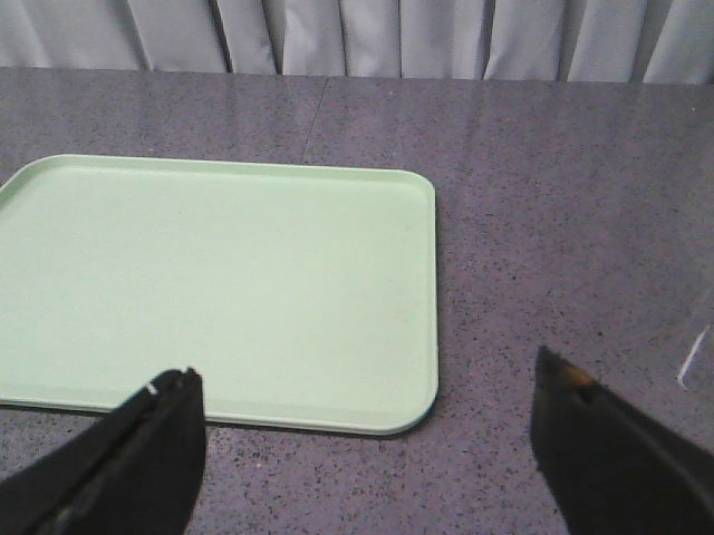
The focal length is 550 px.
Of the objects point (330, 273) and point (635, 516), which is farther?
point (330, 273)

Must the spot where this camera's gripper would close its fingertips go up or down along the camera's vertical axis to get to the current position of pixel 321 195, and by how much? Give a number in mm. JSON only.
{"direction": "up", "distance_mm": 84}

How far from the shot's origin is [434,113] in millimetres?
608

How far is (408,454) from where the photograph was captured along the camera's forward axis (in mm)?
298

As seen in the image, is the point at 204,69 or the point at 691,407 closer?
the point at 691,407

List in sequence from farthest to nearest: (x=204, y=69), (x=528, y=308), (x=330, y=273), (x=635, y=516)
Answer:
1. (x=204, y=69)
2. (x=330, y=273)
3. (x=528, y=308)
4. (x=635, y=516)

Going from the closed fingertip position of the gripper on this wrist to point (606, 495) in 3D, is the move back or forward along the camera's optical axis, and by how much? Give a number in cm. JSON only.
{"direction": "back", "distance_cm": 3.0}

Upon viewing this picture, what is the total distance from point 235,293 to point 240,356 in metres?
0.06

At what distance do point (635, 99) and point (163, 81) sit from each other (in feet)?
1.82

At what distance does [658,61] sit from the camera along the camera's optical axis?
643mm

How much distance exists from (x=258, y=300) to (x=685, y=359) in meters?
0.28

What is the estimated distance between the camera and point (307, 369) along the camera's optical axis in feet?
1.11

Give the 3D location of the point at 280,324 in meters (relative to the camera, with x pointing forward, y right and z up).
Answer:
(0.366, -0.049, -0.047)

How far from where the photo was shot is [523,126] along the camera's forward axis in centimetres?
58.4

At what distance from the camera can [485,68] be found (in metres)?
0.69

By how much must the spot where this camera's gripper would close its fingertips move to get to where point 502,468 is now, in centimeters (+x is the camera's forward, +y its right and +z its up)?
(17.5, 7.6, -8.1)

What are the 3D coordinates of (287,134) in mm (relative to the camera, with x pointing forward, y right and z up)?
(573, -69, 126)

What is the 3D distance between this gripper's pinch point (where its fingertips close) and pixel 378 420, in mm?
204

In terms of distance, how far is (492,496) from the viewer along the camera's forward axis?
0.28 metres

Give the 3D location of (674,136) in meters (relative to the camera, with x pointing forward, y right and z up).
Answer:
(0.562, 0.325, 0.120)

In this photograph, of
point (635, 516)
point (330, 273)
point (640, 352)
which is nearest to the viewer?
point (635, 516)

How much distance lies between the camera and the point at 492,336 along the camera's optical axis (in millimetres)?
361

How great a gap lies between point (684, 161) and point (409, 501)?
17.05 inches

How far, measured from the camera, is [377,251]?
42.3 cm

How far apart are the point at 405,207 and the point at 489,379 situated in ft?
0.59

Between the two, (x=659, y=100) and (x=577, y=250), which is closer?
(x=577, y=250)

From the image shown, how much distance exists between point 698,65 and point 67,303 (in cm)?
70.0
